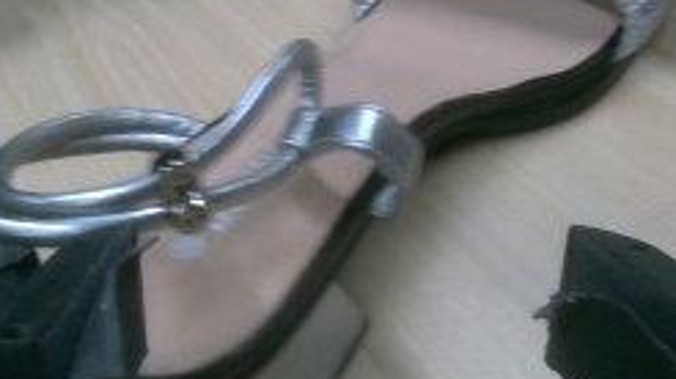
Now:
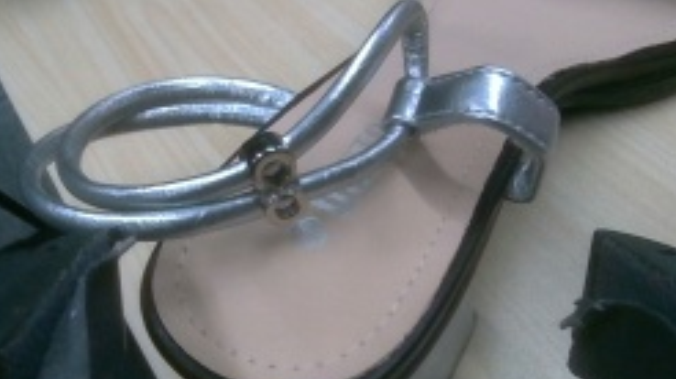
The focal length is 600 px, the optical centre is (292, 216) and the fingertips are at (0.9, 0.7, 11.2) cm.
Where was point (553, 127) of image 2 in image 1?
[412, 156]
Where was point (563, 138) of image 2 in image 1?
[460, 160]
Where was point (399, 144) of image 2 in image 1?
[293, 165]
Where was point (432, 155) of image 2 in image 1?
[319, 176]
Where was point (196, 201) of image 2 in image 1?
[111, 209]
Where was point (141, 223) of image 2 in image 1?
[58, 229]
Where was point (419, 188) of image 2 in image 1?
[303, 206]
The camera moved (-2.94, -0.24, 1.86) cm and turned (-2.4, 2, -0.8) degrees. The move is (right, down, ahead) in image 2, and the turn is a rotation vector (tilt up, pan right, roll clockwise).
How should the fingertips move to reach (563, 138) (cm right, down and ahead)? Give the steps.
Match in image 1: (460, 160)
Lens distortion: small
Without the rotation = (460, 160) rotated by (2.4, -2, 0.8) degrees = (439, 137)
Disparity in x = 439 - 563 = -124 px
Pixels from centre = 439 - 292 = 147 px
Depth = (focal length · move right - pixels from centre · move ahead) / disparity = (600 · (-2.94) - 147 · 1.86) / (-124) = (-1764 - 273.42) / (-124) = -2037.42 / (-124) = 16.4 cm
Right of the camera = (x - centre x) · depth / focal length = (563 - 292) · 16.4 / 600 = 7.4 cm
Down from the camera = (y - centre y) · depth / focal length = (138 - 216) · 16.4 / 600 = -2.1 cm
From the fingertips = (right, down, depth) - fingertips = (7.4, -2.1, 16.4) - (0.9, 0.7, 11.2) = (6.5, -2.8, 5.2) cm
Between the fingers? no
